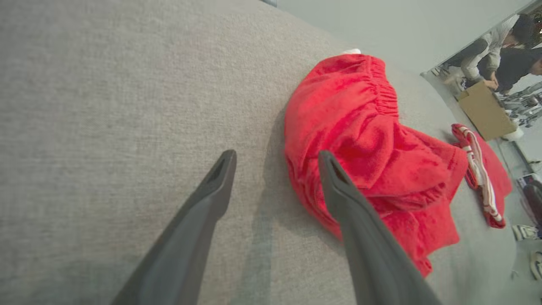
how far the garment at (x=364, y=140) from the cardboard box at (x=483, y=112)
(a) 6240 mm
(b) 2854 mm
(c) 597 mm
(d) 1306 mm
(b) 2854 mm
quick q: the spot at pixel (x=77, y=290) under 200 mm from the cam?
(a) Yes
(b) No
(a) Yes
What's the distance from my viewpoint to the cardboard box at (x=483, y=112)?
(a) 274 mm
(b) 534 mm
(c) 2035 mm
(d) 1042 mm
(c) 2035 mm
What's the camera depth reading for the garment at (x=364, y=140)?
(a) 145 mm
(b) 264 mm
(a) 145 mm
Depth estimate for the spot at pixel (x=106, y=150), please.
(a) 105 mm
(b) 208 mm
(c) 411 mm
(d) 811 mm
(a) 105 mm
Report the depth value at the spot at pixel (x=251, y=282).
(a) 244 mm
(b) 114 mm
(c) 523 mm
(b) 114 mm
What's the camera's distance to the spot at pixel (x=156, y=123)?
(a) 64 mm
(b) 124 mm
(b) 124 mm
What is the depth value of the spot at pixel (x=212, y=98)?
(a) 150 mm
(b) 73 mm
(a) 150 mm
